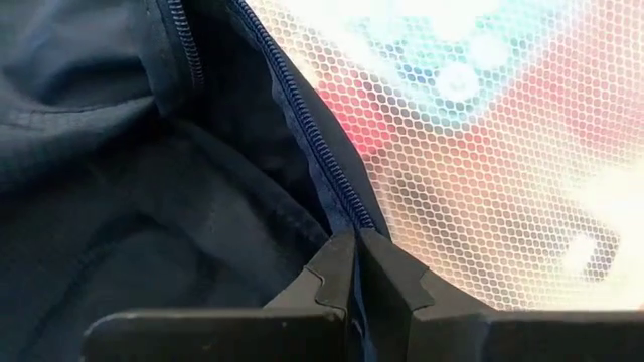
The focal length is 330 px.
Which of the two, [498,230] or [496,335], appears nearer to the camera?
[496,335]

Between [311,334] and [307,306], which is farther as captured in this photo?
[307,306]

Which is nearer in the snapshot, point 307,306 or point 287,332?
point 287,332

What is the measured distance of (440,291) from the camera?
0.209 feet

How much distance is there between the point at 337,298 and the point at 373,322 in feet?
0.084

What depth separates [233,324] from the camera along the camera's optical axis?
0.111 ft

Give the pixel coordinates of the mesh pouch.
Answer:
(483, 151)

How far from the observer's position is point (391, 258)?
79 millimetres

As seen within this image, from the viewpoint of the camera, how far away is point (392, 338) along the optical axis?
68 mm

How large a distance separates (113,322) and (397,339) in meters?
0.051

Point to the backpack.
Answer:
(121, 151)

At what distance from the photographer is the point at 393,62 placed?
15.1 centimetres

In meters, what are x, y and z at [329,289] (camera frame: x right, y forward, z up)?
(0.001, 0.064, -0.021)

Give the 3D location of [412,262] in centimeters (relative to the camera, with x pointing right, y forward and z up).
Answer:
(2.1, 7.7, -1.9)

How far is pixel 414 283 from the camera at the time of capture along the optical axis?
0.067m

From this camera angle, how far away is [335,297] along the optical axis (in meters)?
0.061

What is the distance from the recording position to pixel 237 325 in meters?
0.034
